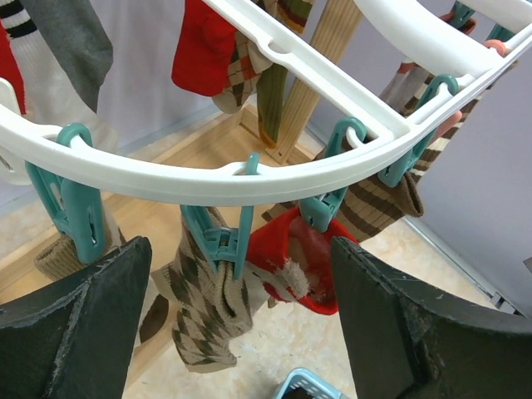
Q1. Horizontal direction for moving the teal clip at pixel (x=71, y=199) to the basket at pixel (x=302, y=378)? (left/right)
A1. right

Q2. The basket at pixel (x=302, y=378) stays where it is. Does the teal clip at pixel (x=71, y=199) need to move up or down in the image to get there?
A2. down

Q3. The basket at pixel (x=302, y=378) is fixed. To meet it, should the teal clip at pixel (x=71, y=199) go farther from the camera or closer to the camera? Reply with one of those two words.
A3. farther

